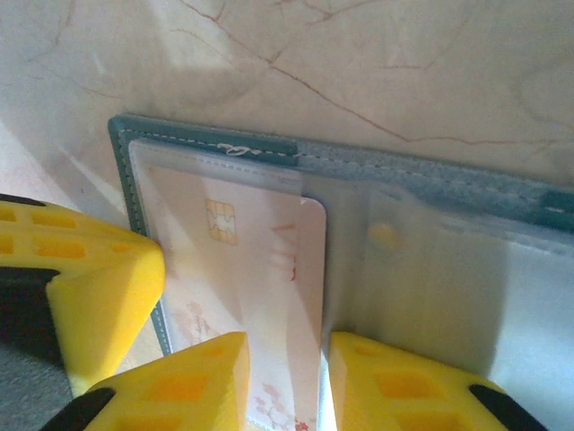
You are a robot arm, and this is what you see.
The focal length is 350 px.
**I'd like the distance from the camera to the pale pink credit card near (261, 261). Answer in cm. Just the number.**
8.9

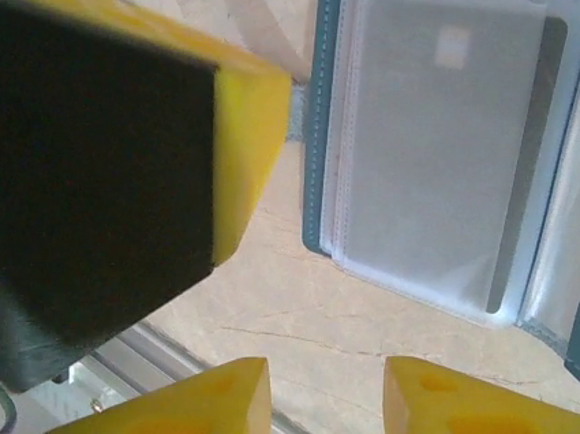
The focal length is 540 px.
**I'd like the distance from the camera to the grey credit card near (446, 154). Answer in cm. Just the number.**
15.0

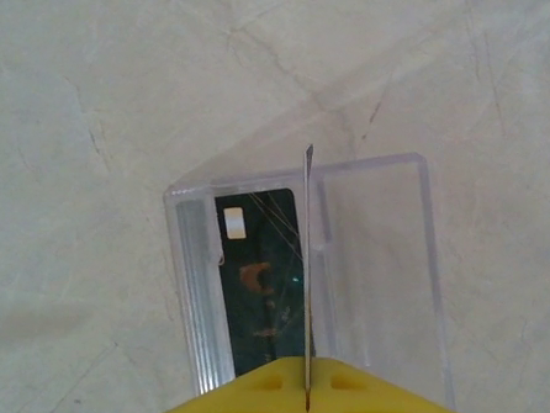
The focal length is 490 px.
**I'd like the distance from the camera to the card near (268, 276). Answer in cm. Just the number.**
18.7

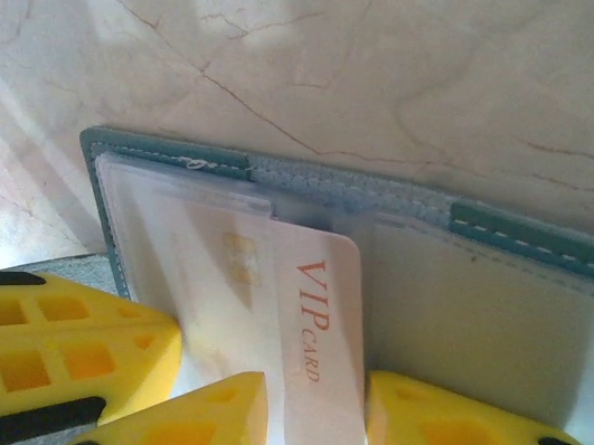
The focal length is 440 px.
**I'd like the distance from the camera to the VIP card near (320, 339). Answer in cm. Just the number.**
8.6

